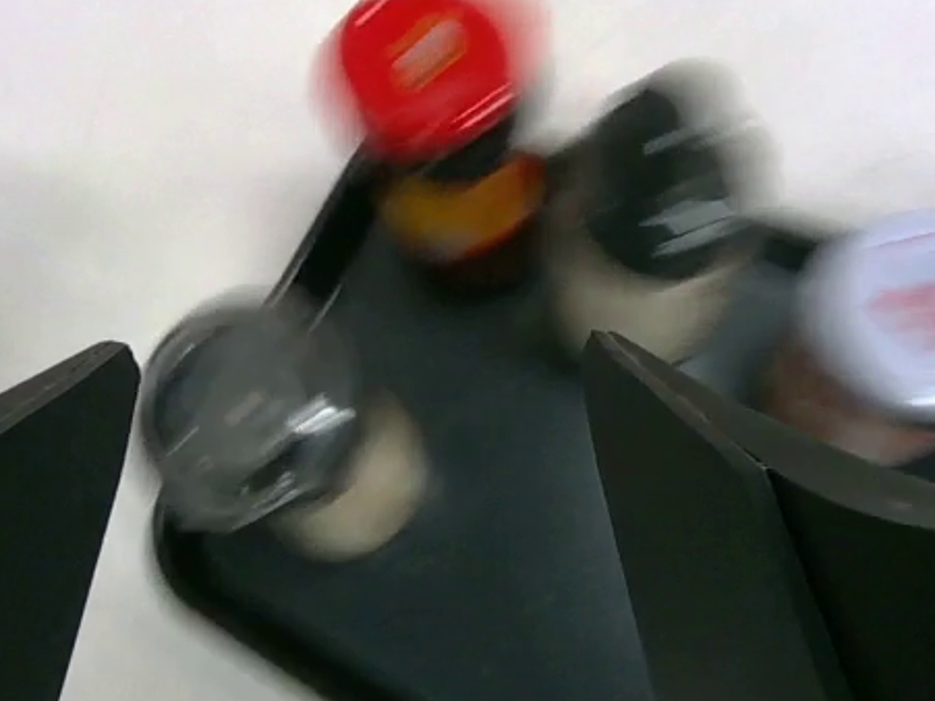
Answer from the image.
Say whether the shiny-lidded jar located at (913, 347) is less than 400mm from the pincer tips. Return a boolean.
True
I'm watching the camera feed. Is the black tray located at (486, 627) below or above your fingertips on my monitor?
Below
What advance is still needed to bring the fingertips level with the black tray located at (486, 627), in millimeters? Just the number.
7
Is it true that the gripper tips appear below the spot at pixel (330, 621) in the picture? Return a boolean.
False
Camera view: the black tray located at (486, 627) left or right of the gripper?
right
